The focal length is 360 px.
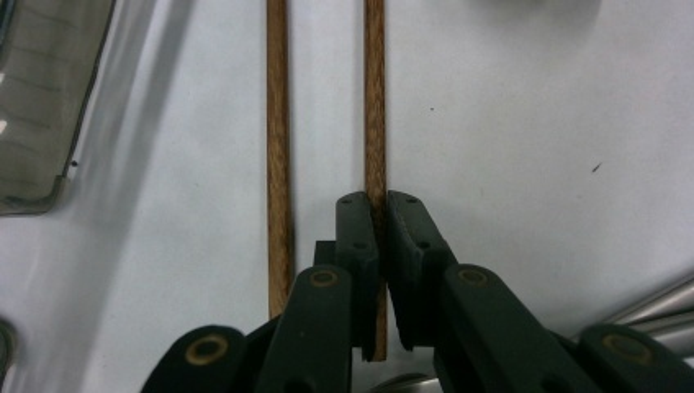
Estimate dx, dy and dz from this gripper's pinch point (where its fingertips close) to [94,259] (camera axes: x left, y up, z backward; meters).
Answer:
(0.091, -0.014, 0.000)

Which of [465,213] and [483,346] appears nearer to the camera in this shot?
[483,346]

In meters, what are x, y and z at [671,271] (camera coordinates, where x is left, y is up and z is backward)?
(-0.099, -0.023, -0.107)

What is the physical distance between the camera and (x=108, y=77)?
112 millimetres

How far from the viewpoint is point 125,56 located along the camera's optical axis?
0.366ft

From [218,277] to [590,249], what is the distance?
11.5 cm

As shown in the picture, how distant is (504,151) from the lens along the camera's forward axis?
10.8cm

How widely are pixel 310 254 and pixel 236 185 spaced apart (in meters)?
0.032

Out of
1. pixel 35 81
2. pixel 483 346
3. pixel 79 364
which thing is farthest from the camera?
pixel 79 364

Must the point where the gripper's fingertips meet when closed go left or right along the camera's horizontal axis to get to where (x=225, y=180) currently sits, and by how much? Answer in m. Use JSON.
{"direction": "left", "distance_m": 0.048}

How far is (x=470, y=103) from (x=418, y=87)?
0.017 m

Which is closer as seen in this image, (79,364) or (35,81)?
(35,81)

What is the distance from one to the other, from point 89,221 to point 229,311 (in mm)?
54

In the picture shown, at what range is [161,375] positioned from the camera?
0.049m

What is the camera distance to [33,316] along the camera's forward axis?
113mm

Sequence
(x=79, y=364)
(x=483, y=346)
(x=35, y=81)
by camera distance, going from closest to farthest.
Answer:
(x=483, y=346)
(x=35, y=81)
(x=79, y=364)

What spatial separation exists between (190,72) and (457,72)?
84mm

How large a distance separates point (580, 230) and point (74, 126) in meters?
0.158

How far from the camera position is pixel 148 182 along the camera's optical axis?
4.41 inches

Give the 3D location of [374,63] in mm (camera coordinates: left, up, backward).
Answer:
(-9, 41, -108)

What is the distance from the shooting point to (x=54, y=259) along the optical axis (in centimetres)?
11.3

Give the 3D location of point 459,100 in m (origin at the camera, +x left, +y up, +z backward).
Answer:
(-0.035, 0.029, -0.109)

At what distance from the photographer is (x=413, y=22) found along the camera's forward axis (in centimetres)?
10.9

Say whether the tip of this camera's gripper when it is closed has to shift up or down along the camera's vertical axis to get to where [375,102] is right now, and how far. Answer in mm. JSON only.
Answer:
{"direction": "up", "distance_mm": 35}

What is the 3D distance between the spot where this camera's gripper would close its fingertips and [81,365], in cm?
10.7

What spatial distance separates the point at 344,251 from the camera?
71mm
